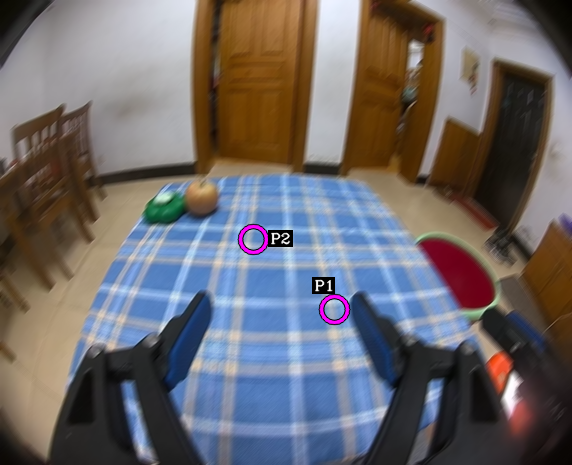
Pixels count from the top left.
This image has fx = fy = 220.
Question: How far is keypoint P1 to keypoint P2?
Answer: About 17.2 cm apart.

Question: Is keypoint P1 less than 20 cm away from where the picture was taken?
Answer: No

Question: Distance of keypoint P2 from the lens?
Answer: It's roughly 35.7 cm from the lens.

